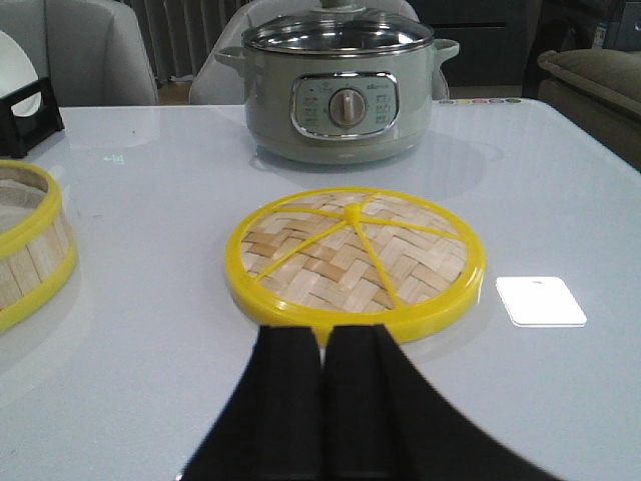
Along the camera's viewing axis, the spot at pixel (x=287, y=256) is 39.8 centimetres out.
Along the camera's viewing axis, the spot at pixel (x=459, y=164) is 62.6 centimetres out.
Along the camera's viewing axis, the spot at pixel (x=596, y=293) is 39.9 centimetres out.
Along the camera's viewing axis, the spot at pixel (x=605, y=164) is 61.8 centimetres out.
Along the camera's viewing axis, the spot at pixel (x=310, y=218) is 43.7 centimetres out.
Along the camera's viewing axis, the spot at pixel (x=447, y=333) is 36.1 centimetres out.
